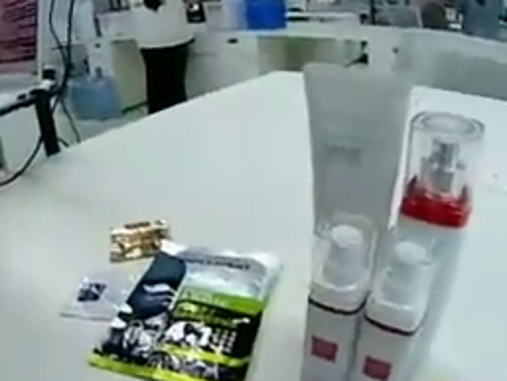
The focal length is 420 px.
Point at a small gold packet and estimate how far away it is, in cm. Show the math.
Position in the image: (137, 241)
Opposite edges: (111, 244), (169, 236)
Size in the image = sqrt((169 - 111)^2 + (244 - 236)^2) = 59 px
Actual size ≈ 6.3 cm
Depth = focal length * actual size / size in the image = 420 * 6.3 / 59 = 44.8 cm
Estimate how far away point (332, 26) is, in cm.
279.0
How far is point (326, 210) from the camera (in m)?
0.235
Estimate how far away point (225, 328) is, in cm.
29.9
